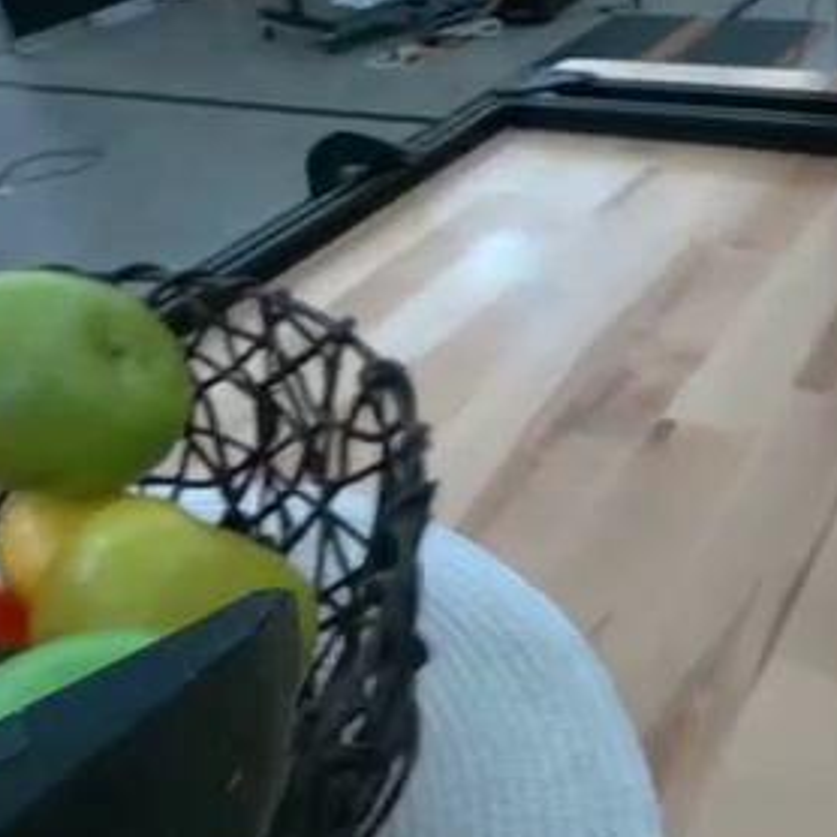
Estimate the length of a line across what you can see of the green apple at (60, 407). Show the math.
Physical size ~ 7.7 cm
Edges: (60, 272), (60, 495)
Size in the image = 495 - 272 = 223 px
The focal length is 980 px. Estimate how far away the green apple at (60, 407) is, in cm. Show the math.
Depth = focal length * physical size / size in the image = 980 * 7.7 / 223 = 33.8 cm
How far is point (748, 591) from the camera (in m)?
0.359
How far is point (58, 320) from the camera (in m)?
0.323
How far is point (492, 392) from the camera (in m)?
0.469
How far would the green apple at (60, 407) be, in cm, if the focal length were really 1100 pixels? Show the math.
Depth = focal length * physical size / size in the image = 1100 * 7.7 / 223 = 38.0 cm
